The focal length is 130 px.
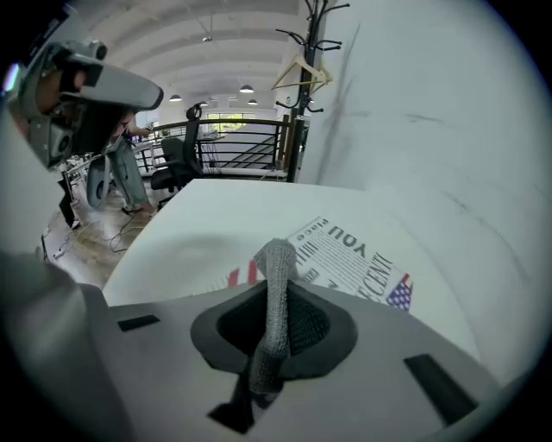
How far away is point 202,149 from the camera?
6.763 ft

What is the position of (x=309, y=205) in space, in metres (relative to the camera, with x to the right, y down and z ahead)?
(0.077, -0.031, 0.304)

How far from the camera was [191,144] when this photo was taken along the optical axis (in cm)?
105.9

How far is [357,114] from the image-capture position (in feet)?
1.423

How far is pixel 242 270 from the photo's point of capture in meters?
0.124

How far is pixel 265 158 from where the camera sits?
8.964 feet

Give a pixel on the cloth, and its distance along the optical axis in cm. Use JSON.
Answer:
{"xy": [278, 268], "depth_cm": 9.5}

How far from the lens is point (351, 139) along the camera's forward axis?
0.499 metres

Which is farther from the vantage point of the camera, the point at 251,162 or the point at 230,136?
the point at 251,162

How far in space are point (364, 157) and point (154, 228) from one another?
2.199 feet

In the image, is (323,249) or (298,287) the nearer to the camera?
(298,287)

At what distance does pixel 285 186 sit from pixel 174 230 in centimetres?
29.4

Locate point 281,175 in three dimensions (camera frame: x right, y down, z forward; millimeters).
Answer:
(89, -794, 2389)

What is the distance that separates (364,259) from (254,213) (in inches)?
7.83

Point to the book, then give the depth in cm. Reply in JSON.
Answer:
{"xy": [354, 258], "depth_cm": 14.6}

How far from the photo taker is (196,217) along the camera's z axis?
0.223 metres

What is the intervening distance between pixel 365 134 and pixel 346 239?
19.82 inches

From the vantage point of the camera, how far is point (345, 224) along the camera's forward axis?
260 mm

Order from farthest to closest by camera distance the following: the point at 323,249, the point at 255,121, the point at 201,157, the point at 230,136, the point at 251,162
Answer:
the point at 251,162 > the point at 230,136 > the point at 201,157 > the point at 255,121 > the point at 323,249
